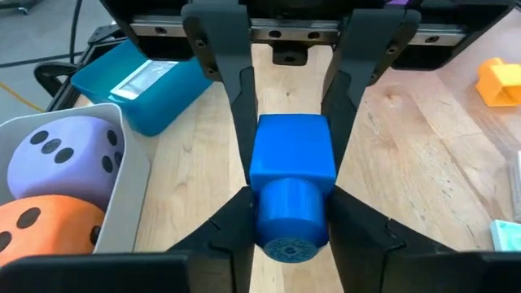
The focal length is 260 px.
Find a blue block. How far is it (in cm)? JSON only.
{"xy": [291, 170], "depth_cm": 9.6}
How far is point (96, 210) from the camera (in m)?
0.23
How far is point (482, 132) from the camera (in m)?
0.28
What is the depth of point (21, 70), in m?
2.33
